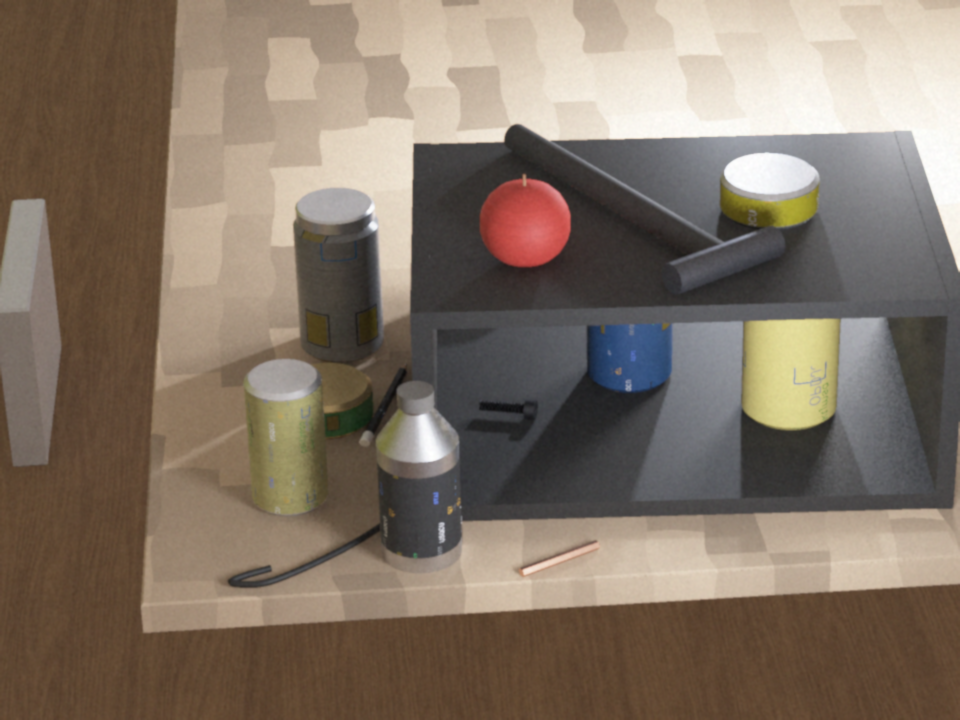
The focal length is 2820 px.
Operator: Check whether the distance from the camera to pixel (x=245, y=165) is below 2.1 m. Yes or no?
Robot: no
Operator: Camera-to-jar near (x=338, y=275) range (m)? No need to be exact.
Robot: 2.6 m
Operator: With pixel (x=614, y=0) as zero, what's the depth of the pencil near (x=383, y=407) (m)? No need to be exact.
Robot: -0.8 m
